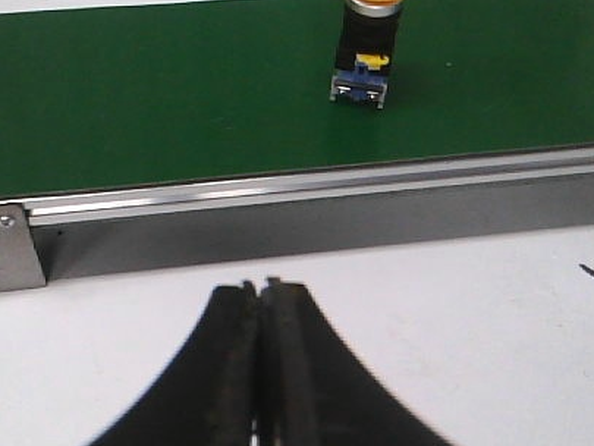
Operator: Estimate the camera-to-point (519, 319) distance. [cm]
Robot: 39.2 centimeters
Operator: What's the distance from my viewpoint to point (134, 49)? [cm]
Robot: 40.4 centimeters
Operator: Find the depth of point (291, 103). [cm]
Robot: 38.3 centimeters
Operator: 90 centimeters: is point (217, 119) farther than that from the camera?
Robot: No
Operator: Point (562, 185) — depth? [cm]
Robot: 45.2 centimeters
